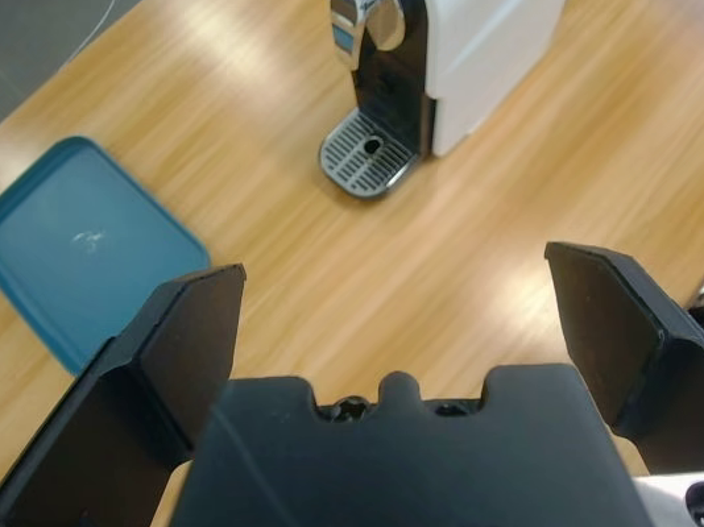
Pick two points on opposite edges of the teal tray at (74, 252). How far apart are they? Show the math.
True span ≈ 17.3 cm
Edges: (11, 304), (146, 193)
Apparent span = √((146 − 11)² + (304 − 193)²) = 175 px
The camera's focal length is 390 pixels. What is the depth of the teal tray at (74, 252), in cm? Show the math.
Depth = focal length × true span ÷ apparent span = 390 × 17.3 ÷ 175 = 38.6 cm
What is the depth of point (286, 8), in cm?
45.5
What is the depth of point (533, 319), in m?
0.37
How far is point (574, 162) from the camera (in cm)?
40.3
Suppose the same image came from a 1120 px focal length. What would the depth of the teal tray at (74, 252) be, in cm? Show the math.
Depth = focal length × true span ÷ apparent span = 1120 × 17.3 ÷ 175 = 110.7 cm
